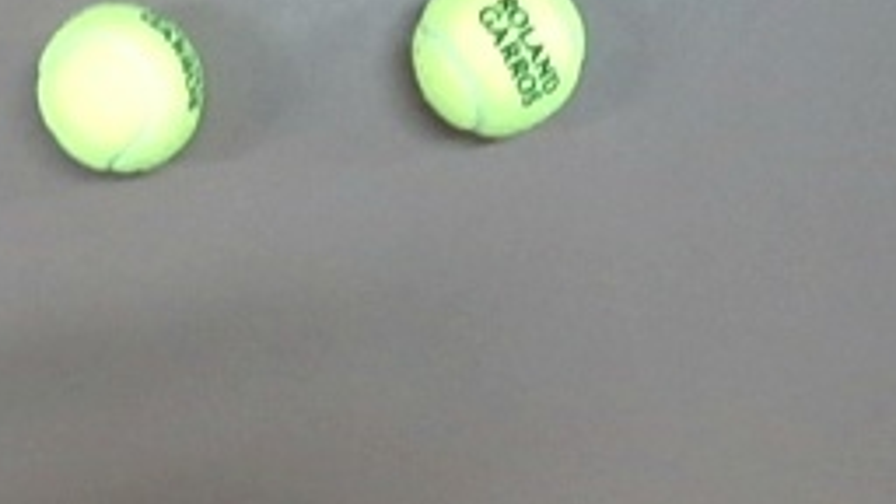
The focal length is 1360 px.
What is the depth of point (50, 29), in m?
0.58
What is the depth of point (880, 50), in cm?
58.0
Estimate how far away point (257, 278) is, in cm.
60.5
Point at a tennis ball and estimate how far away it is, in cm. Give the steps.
Pixel: (120, 68)
Opposite edges: (120, 5), (120, 173)
Span in pixels = 173 - 5 = 168 px
Actual span: about 6.6 cm
Distance = focal length * actual span / span in pixels = 1360 * 6.6 / 168 = 53.4 cm
